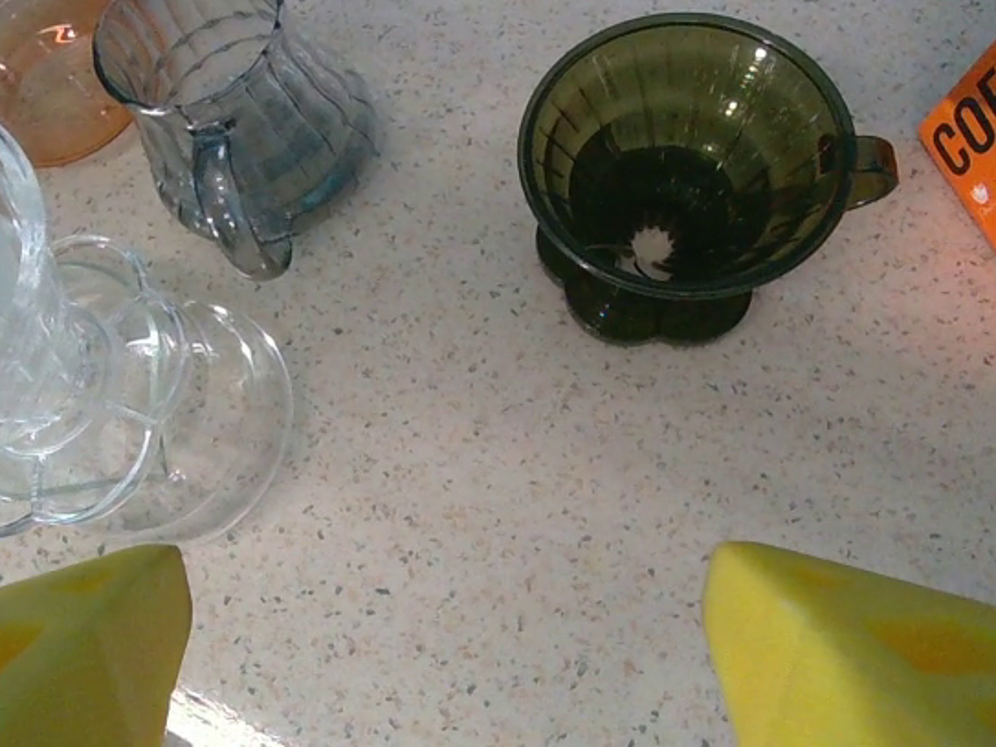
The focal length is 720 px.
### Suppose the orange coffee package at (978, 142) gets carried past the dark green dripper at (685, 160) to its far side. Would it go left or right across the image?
left

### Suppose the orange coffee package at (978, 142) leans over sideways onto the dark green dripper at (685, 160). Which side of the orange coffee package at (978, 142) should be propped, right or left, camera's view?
left

